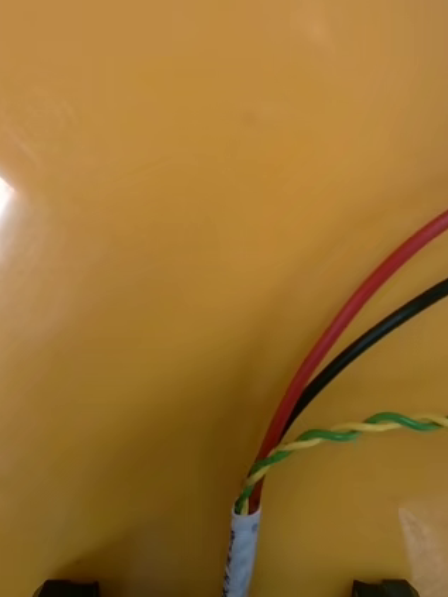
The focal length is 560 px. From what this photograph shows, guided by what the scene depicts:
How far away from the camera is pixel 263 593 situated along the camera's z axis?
0.313 ft

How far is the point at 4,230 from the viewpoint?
2.97 inches

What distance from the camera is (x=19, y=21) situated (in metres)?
0.067

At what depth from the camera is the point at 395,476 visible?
8.6cm

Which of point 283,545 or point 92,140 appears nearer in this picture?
point 92,140

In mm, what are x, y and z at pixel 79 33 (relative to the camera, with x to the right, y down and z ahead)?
(-17, -31, 67)

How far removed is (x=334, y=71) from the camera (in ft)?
0.219

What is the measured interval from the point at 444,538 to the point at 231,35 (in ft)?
0.269

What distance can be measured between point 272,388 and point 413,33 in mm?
49

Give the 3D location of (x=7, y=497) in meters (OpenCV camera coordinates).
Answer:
(-0.036, 0.033, 0.091)

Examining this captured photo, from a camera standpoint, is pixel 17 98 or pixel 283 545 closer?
pixel 17 98

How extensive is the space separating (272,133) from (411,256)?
0.024m

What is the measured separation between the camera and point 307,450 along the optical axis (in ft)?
0.278

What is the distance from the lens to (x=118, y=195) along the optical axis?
7.3cm

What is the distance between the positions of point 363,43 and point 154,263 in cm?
3.7

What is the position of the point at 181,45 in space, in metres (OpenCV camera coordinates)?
(-0.005, -0.030, 0.067)

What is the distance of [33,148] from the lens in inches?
2.82

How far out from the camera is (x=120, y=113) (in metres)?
0.070

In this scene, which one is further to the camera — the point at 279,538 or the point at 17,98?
the point at 279,538

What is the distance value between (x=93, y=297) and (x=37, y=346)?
12 mm

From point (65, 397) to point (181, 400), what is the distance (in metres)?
0.018
